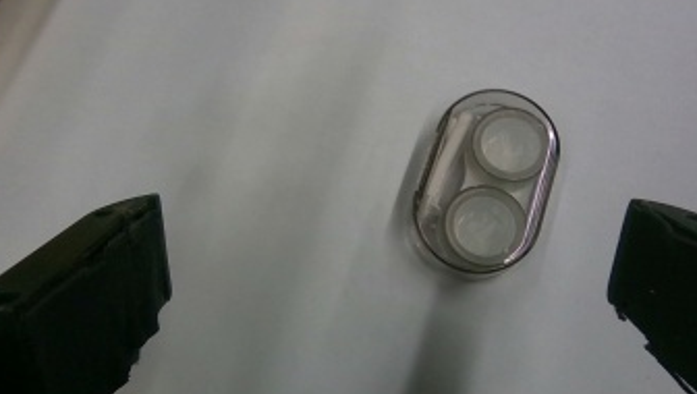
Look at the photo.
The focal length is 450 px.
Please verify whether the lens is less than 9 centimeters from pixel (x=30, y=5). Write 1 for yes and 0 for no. 0
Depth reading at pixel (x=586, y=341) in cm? 14.8 centimeters
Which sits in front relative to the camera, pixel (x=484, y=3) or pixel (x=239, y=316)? pixel (x=239, y=316)
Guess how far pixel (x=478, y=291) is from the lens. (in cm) 15.5 centimeters
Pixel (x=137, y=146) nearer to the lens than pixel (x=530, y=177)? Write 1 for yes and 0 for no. 0
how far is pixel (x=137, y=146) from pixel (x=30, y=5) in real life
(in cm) 9.3 centimeters
